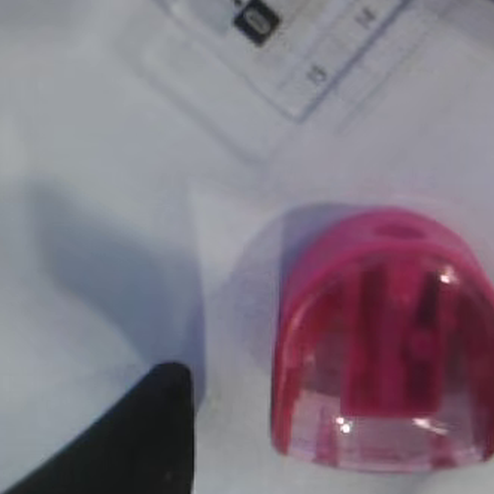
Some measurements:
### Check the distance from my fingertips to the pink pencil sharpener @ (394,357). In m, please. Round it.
0.02 m

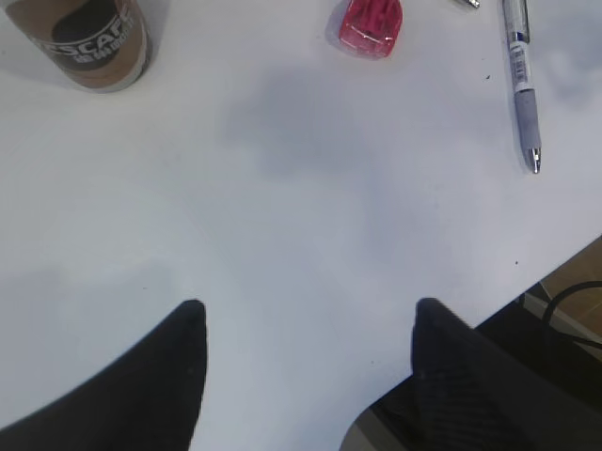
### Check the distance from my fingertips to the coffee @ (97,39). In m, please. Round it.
0.19 m

